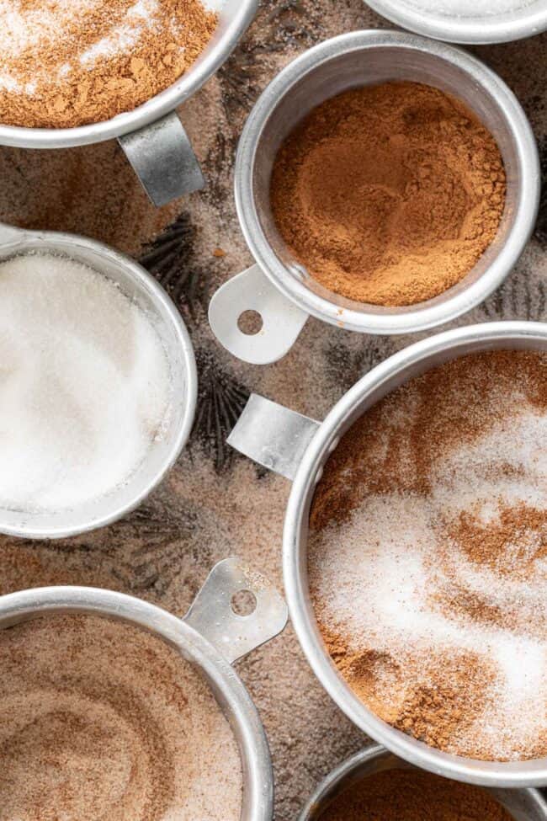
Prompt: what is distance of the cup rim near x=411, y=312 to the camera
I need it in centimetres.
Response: 26.9 centimetres from the camera.

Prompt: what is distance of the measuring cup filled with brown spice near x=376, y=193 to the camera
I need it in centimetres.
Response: 27.2 centimetres from the camera.

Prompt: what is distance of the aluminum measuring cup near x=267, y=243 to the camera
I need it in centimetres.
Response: 26.7 centimetres from the camera.

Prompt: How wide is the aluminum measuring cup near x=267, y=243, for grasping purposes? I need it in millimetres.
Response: Looks like 56 millimetres.

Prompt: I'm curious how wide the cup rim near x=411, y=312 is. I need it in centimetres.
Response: 5.7 centimetres, roughly.

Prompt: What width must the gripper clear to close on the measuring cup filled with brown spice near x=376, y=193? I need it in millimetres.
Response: I'd estimate 58 millimetres.

